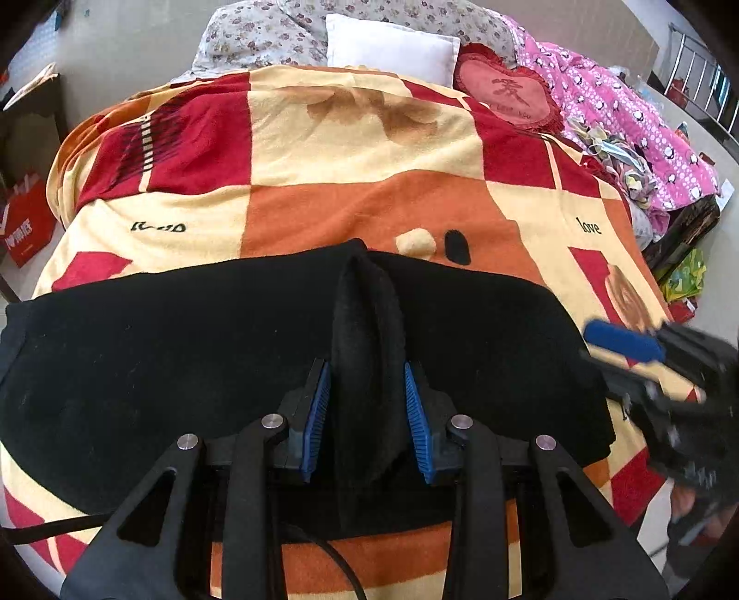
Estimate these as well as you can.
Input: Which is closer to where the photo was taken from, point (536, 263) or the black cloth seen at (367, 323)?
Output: The black cloth seen at (367, 323).
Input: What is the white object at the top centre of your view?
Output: A white pillow
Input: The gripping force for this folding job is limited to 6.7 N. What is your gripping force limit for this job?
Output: 6.7 N
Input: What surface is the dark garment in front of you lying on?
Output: It is lying on a bed covered with a red, orange and cream blanket.
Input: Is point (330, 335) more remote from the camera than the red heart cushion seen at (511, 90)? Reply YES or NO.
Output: NO.
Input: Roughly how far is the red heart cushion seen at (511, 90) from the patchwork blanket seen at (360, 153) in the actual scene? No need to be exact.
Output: 79 cm.
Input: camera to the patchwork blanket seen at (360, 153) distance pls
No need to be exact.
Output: 26 cm.
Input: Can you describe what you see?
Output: Two black gripper jaws with blue pads are on either side of a raised fold in a black garment on a colourful bed, with another gripper at the right.
